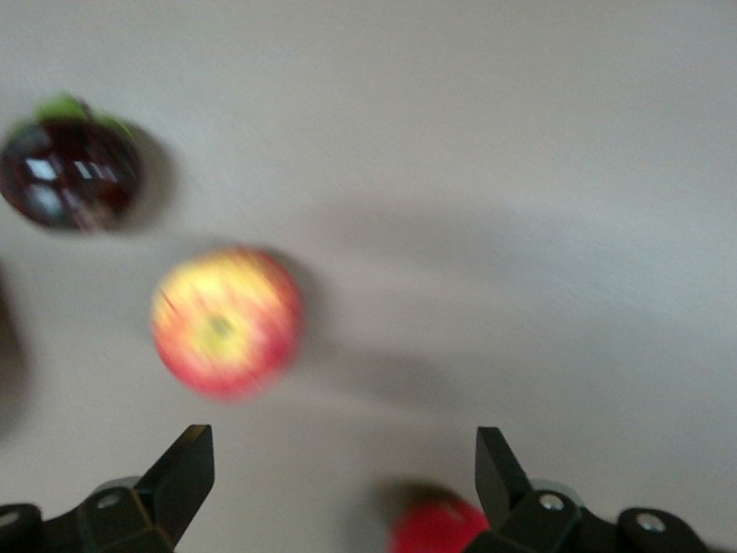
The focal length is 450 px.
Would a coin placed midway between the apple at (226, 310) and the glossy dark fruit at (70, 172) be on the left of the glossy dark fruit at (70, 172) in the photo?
no
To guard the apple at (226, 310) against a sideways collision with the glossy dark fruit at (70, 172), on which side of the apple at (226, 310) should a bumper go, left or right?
left
